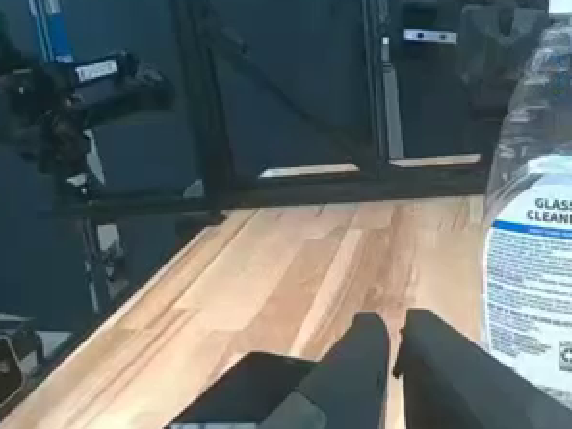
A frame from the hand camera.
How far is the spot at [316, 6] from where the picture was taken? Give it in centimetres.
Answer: 136.8
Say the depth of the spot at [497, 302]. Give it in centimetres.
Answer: 34.9
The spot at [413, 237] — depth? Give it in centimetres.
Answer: 62.9
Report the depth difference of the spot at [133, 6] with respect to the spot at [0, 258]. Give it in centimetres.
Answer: -55.5
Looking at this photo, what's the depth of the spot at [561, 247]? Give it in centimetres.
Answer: 31.6
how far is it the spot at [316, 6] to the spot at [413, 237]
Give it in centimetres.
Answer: 88.1
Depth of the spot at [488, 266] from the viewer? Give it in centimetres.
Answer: 35.0
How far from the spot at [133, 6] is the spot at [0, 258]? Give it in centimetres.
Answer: 102.7
